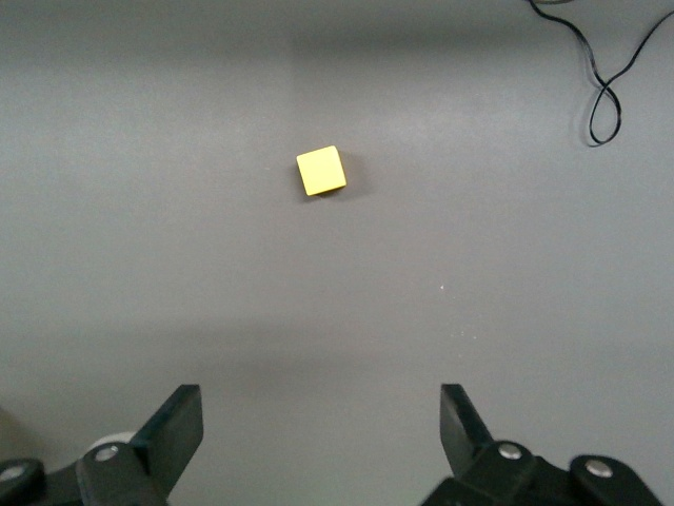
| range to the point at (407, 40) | 52.1 cm |
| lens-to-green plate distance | no green plate visible |
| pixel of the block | (321, 171) |
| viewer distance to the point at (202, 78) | 53.9 cm |
